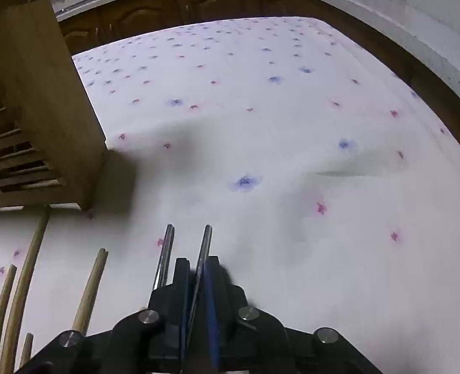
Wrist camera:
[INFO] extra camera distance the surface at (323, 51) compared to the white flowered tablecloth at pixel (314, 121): 89 mm
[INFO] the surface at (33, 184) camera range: 136 mm
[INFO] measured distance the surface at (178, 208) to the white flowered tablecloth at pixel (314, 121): 123 mm
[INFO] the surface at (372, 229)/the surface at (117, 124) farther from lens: the surface at (117, 124)
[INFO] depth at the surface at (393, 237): 125 mm
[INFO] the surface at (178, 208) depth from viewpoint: 149 mm
